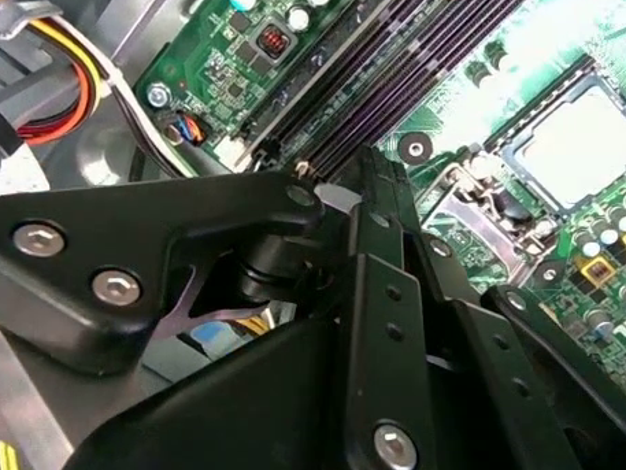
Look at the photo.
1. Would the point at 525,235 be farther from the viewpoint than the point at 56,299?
yep
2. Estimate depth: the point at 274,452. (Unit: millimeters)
65
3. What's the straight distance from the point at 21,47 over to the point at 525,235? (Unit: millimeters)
182
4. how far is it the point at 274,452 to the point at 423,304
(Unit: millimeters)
55
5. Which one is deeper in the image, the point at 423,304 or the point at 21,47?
point at 21,47
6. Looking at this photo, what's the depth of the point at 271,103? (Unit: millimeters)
165
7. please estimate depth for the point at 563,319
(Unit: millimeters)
217
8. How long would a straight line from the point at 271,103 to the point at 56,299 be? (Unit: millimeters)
110
